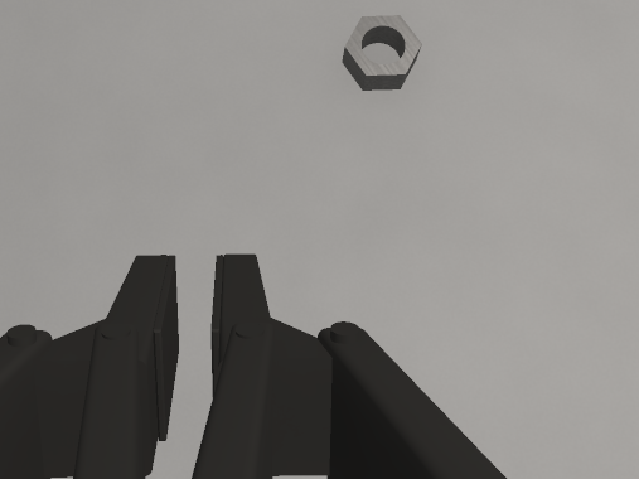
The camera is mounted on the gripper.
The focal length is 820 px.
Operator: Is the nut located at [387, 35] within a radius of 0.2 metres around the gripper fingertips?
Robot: yes
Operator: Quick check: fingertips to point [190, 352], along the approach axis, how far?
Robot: In the pointing direction, the distance still to close between the jaws and point [190, 352] is 41 millimetres.
